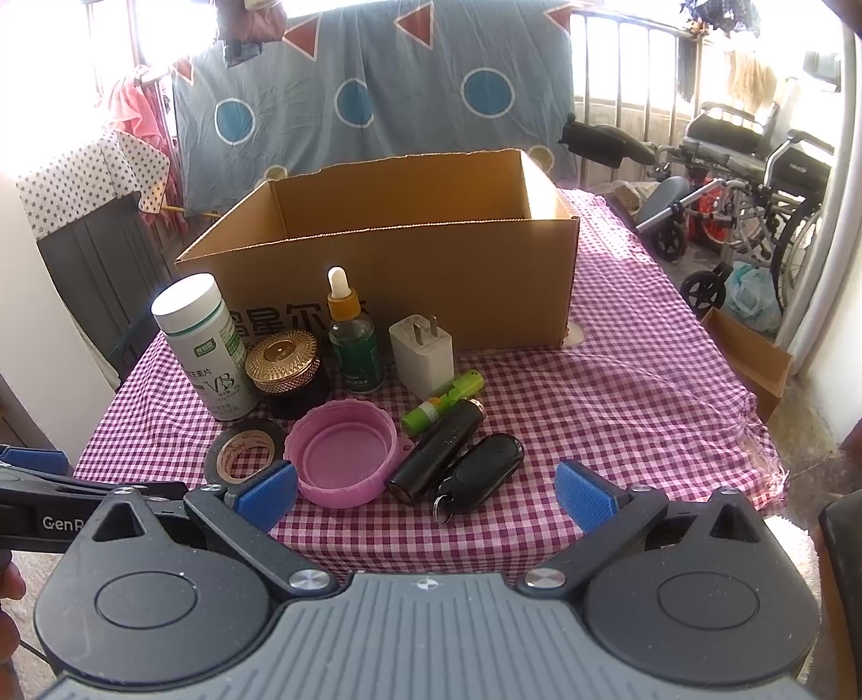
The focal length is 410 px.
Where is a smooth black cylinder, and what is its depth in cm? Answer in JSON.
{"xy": [439, 453], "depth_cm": 21.8}
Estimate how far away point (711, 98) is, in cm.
110.1
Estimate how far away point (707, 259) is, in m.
1.234
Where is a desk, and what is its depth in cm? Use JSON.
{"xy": [620, 399], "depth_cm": 25.4}
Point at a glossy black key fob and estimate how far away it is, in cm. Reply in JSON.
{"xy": [485, 471], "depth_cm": 21.2}
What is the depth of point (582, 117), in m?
1.279
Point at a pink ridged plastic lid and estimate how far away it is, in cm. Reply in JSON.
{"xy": [345, 453], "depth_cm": 24.0}
